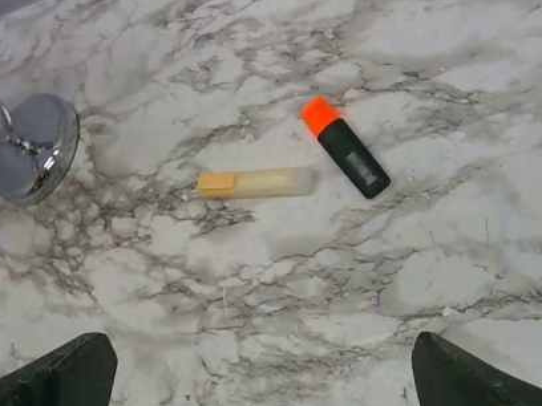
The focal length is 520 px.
If the goal is to get the marble nearer the photo's vertical midline, should I tap its right or left side? Answer: right
Compared with panning left, does panning the camera right carry more or less chance of the marble blocking the middle of the view? Answer: more
